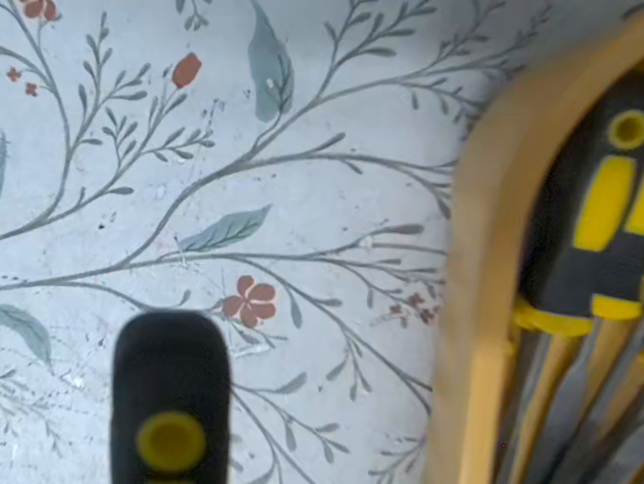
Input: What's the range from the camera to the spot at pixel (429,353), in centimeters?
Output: 20.6 cm
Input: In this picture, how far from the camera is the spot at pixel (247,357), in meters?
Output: 0.200 m
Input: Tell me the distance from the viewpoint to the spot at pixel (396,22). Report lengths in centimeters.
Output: 18.1 cm
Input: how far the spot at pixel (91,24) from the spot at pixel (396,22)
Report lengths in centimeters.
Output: 8.8 cm
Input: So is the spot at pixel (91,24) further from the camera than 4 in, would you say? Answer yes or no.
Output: yes
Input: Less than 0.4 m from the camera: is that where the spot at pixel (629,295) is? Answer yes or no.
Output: yes
